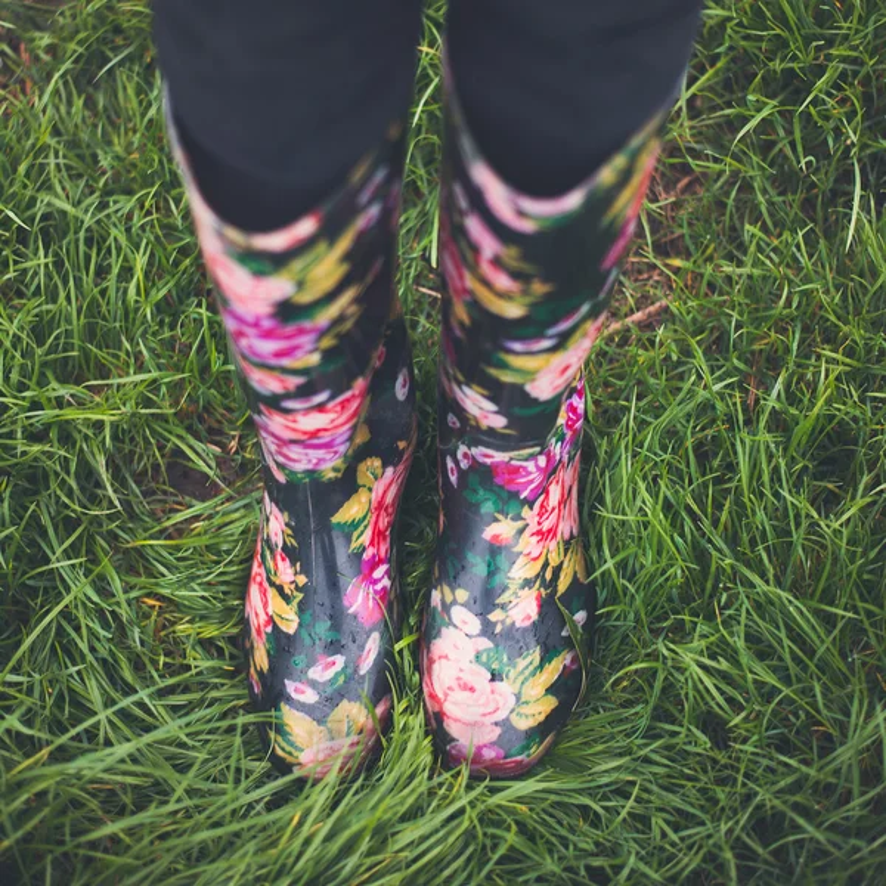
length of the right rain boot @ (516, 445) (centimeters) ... 36.0
